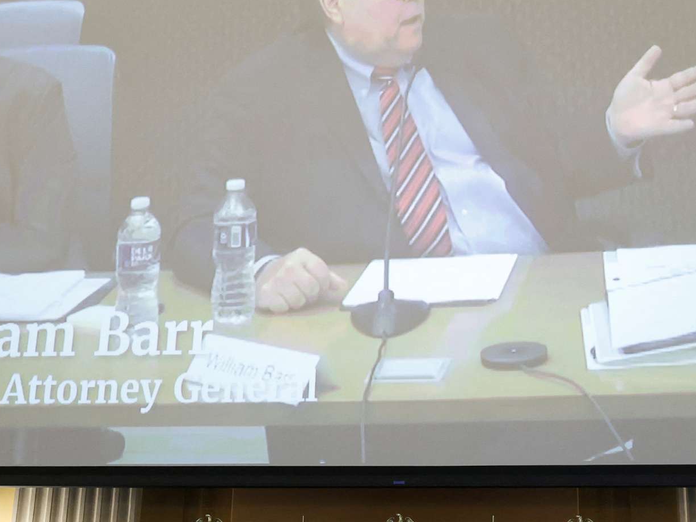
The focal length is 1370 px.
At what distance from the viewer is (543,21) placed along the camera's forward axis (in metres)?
6.60

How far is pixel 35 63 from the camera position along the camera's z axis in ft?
22.8

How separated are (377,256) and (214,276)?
763mm

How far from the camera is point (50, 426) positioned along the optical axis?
6140mm

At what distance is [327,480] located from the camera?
5.88 m

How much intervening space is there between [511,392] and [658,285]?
0.81m

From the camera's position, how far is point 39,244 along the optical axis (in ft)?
21.5

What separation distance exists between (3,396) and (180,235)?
1101 millimetres

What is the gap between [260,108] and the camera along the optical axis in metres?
6.67

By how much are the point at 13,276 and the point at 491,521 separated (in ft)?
8.31

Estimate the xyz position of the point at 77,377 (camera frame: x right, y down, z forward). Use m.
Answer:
(-1.23, 0.53, 6.19)

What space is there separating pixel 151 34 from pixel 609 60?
227cm

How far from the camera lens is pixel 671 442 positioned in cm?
572

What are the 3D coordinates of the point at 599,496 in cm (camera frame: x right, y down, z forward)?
(118, 110, 636)

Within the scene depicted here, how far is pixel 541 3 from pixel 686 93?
0.84m

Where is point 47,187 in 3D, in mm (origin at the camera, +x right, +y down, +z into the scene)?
(-1463, -356, 6684)

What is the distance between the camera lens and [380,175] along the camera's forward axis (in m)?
6.42

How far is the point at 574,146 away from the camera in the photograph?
20.8ft
